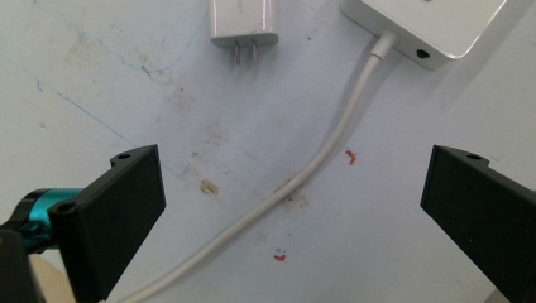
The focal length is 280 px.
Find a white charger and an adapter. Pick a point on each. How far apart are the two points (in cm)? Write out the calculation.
White charger: at (243, 18), depth ~ 18.0 cm
Adapter: at (438, 27), depth ~ 16.6 cm
Difference in the image plane ~ 12.1 cm
Depth difference = 18.0 - 16.6 = 1.4 cm
Straight-line distance = sqrt(difference in the image plane**2 + depth difference**2) = sqrt(12.1**2 + 1.4**2) = 12.2 cm
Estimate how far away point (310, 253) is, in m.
0.215
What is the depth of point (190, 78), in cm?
21.4
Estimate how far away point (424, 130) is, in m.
0.199
